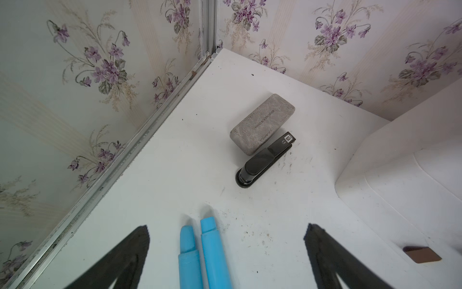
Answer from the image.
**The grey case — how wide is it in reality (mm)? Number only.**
65

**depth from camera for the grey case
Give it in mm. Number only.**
356

